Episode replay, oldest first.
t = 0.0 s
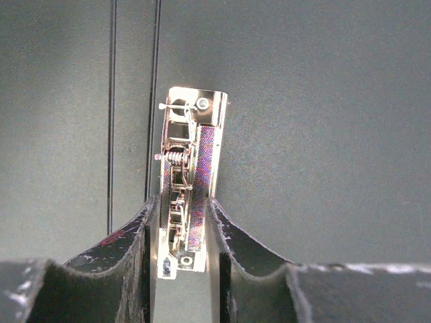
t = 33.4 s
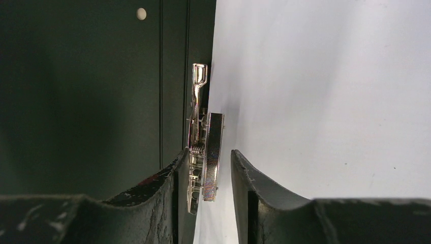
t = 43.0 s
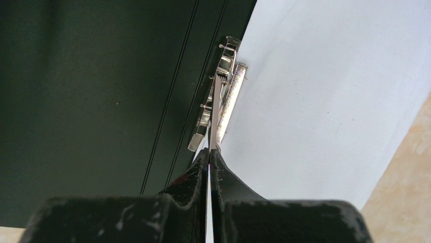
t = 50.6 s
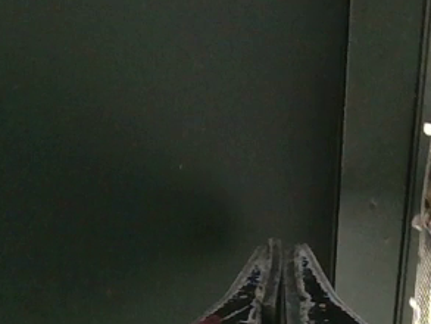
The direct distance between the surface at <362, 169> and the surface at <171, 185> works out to 58 mm.
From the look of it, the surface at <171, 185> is 134 mm from the camera.
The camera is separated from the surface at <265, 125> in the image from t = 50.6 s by 149 mm.
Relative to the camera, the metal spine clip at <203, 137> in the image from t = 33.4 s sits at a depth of 166 mm.
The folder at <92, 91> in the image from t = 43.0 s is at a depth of 161 mm.
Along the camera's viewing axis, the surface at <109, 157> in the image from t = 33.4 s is 197 mm out.
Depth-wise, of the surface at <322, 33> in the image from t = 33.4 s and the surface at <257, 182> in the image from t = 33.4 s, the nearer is the surface at <257, 182> in the image from t = 33.4 s.
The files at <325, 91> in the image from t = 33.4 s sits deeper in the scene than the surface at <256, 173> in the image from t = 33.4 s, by 53 mm.
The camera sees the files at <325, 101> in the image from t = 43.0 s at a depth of 209 mm.
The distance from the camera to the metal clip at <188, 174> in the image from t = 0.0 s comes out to 149 mm.
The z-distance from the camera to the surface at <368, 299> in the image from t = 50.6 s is 174 mm.
